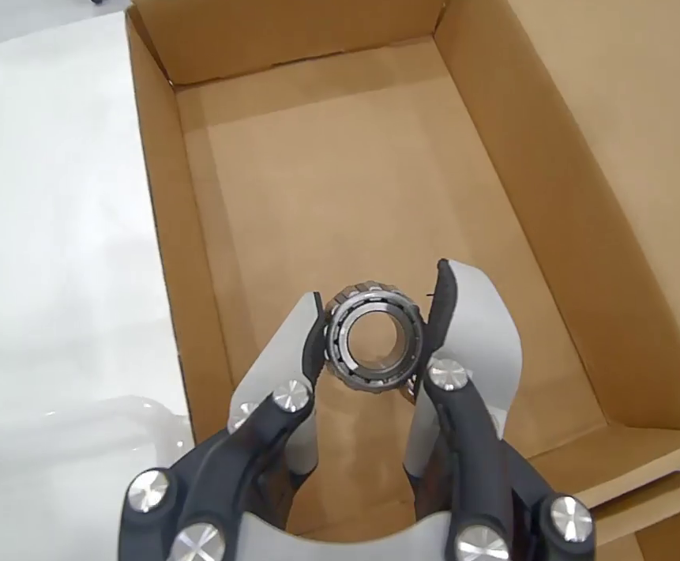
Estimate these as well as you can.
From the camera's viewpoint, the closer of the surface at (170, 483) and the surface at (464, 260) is the surface at (170, 483).
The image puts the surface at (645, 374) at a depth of 0.175 metres.
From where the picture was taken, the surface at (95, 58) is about 0.297 metres away.
